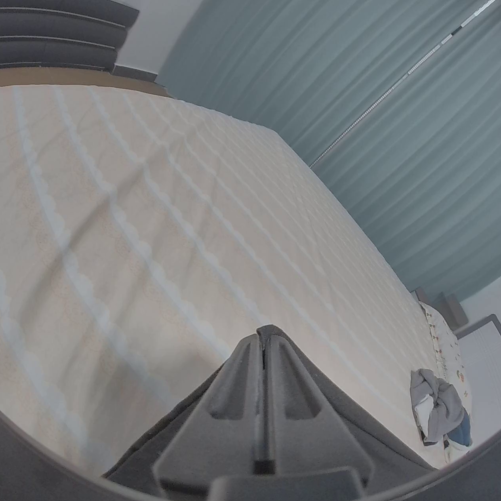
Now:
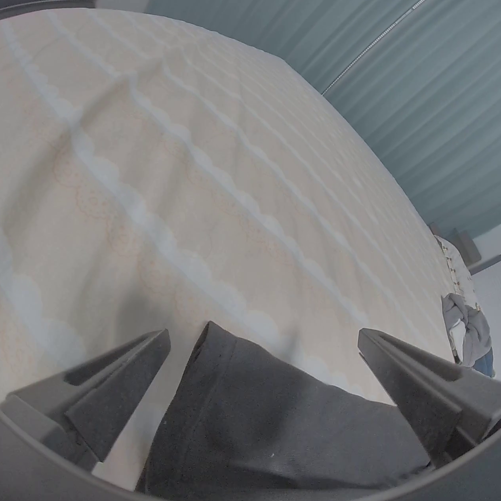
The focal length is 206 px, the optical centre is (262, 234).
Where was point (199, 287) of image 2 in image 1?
[138, 375]
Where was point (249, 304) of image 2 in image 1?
[173, 391]
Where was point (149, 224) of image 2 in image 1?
[110, 330]
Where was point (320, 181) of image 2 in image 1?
[272, 278]
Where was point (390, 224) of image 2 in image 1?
[353, 306]
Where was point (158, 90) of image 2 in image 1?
[134, 202]
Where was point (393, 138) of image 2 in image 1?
[379, 206]
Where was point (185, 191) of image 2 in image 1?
[139, 304]
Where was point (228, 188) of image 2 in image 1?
[174, 299]
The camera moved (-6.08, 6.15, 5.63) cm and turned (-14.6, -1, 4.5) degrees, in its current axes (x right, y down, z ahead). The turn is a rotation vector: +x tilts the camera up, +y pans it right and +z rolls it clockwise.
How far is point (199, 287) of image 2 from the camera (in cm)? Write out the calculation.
Match in image 1: (138, 375)
Lens distortion: too large to triangulate
Depth ≈ 11.4 cm
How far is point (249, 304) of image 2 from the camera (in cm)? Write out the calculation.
Match in image 1: (173, 391)
Lens distortion: too large to triangulate
Depth ≈ 12.8 cm
